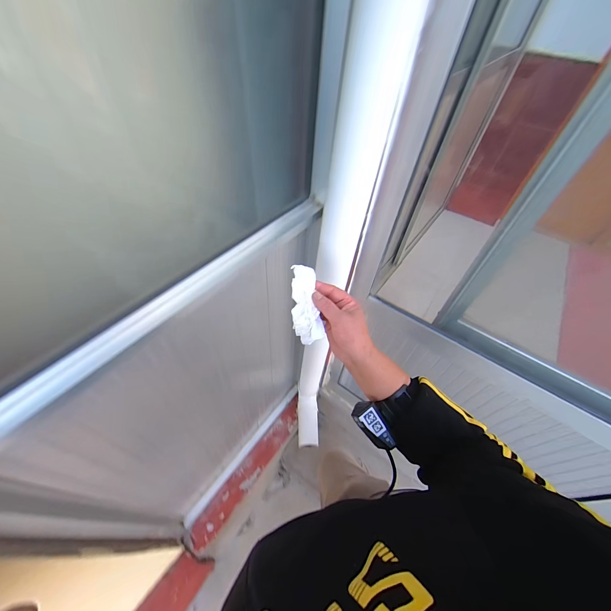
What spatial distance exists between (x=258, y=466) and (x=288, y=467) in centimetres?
23.5

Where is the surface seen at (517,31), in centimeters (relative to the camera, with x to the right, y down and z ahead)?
(84.3, -108.9, 110.0)

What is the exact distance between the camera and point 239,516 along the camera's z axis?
108.4 centimetres

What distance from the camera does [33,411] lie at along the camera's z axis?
283mm

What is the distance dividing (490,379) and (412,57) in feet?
2.057

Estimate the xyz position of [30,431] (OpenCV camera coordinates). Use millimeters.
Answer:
(-291, 133, 292)

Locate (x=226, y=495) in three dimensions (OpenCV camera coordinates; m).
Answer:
(-0.259, 0.618, 0.901)

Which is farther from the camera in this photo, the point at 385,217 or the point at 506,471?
the point at 385,217

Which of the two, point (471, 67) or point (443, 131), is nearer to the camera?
point (471, 67)

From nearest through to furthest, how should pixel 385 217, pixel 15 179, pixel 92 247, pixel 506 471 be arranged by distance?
pixel 506 471 < pixel 385 217 < pixel 15 179 < pixel 92 247

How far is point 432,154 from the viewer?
1124mm

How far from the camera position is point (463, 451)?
0.336 meters

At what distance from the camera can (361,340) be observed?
15.22 inches

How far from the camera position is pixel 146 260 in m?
0.871

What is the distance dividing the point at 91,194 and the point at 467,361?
3.407 ft

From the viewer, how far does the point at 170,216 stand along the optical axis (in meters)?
0.896

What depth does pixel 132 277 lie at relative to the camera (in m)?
0.844

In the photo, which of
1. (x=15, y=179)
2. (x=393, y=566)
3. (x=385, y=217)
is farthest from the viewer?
(x=15, y=179)

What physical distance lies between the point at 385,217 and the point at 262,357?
0.452 m

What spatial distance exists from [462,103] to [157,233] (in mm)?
1141

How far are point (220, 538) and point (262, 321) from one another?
0.979 meters

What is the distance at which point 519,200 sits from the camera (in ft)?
1.476

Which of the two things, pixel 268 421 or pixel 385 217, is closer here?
pixel 385 217
